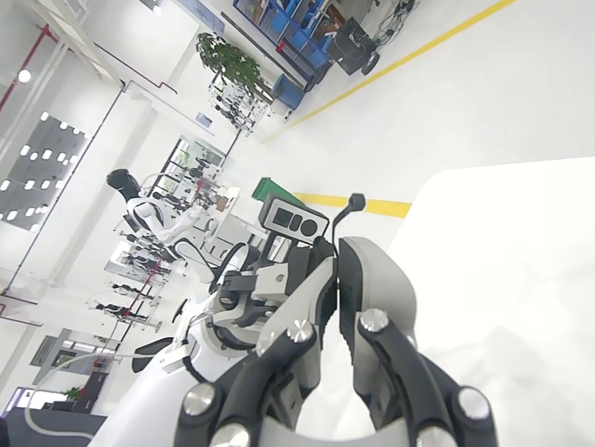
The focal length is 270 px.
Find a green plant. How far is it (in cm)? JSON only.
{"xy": [219, 54], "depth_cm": 459.8}
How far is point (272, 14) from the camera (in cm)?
409.2
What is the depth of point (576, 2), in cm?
131.2
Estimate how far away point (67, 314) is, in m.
5.60
